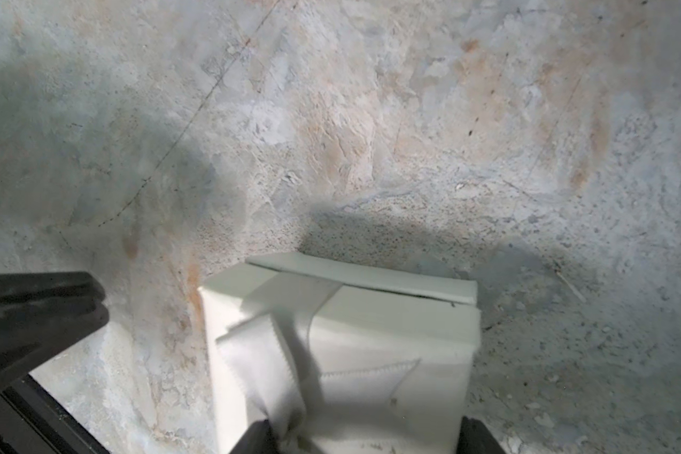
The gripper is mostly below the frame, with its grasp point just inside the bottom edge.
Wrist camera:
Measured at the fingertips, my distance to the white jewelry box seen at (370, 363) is 2.4cm.
